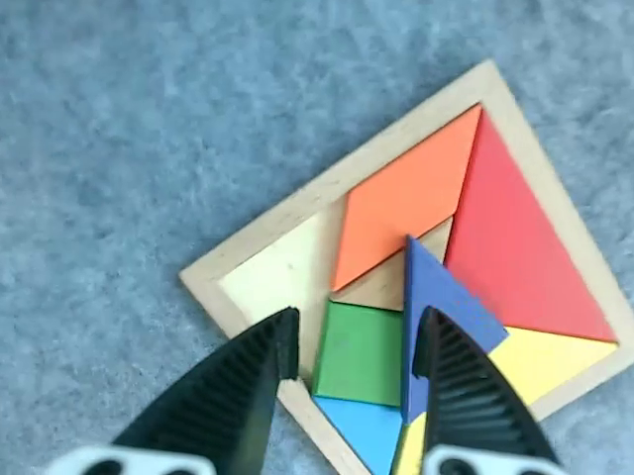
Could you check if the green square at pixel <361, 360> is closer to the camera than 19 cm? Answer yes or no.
Yes.
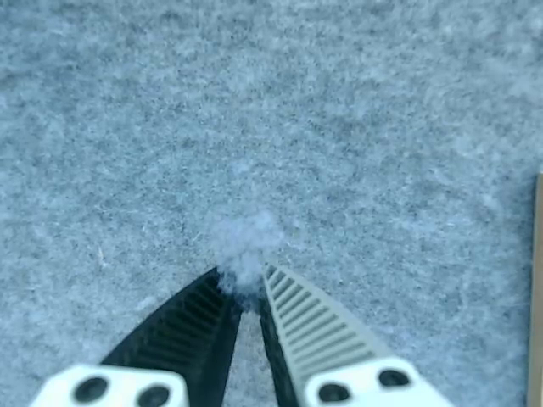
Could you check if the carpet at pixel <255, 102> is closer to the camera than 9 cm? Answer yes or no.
No.
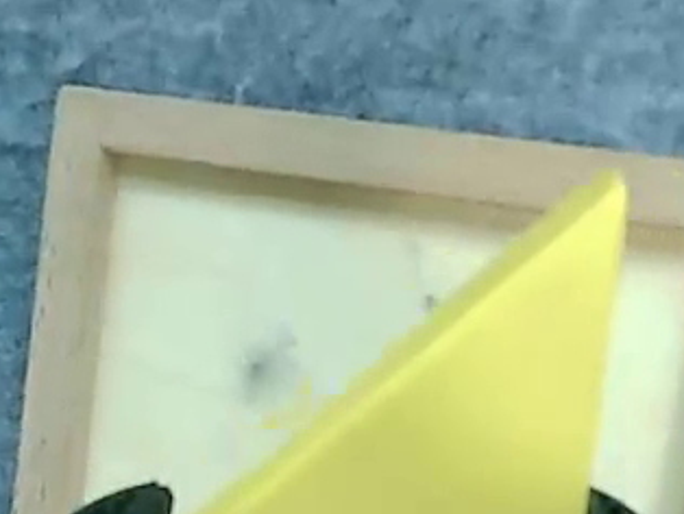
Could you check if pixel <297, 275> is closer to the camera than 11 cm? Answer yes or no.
No.
